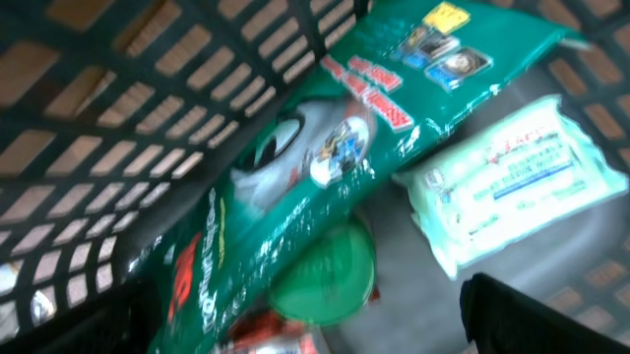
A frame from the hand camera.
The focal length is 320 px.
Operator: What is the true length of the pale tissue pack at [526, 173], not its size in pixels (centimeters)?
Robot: 12
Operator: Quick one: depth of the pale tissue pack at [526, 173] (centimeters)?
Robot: 20
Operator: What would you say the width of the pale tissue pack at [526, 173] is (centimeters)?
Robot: 7
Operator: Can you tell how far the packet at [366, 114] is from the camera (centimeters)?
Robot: 14
